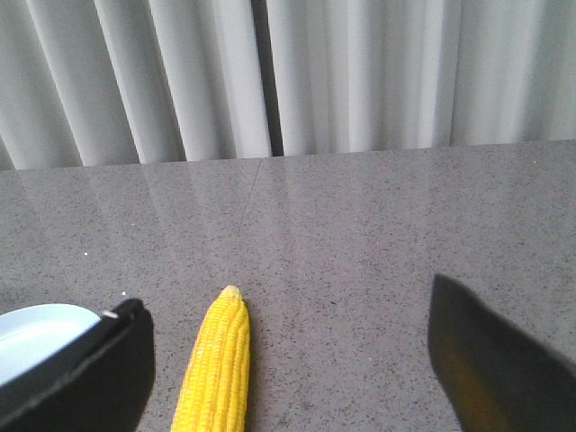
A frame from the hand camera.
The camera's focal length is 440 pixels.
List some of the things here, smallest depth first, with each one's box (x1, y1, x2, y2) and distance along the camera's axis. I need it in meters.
- yellow corn cob: [171, 285, 249, 432], 0.317 m
- white plate: [0, 304, 100, 385], 0.450 m
- white curtain: [0, 0, 576, 169], 0.753 m

